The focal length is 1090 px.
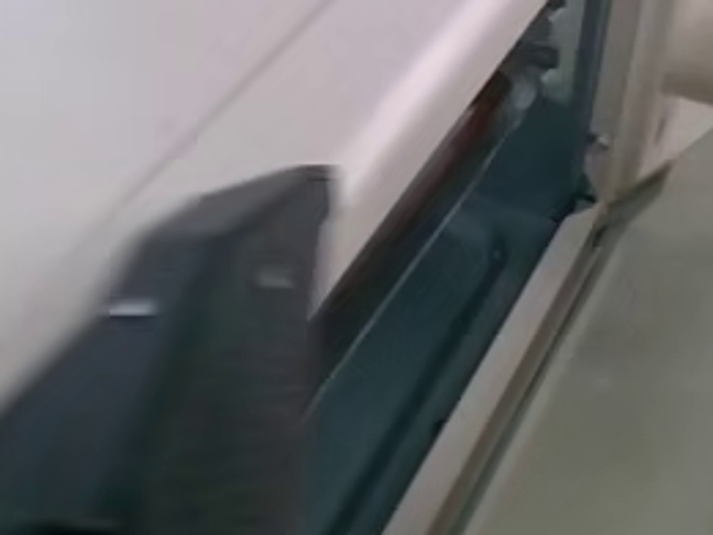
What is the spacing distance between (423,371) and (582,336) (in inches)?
1.86

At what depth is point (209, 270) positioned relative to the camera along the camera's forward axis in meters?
0.080

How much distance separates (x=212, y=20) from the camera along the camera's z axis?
155 mm

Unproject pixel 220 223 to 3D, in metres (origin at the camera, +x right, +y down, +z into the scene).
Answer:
(-0.010, -0.004, 0.088)

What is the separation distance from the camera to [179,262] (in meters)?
0.082

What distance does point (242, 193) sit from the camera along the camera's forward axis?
3.90 inches

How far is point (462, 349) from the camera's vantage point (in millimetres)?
305

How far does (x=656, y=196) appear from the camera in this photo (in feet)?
1.133

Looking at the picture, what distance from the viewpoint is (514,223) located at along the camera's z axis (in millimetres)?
344

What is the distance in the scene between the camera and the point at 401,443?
0.286m

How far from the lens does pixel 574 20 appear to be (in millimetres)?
298

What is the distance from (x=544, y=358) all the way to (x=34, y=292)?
0.205 metres

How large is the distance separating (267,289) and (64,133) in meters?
0.059

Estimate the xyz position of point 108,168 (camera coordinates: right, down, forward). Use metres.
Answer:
(-0.029, -0.012, 0.134)

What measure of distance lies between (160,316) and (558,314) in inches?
9.81

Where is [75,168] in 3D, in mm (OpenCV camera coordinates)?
(-33, -12, 134)
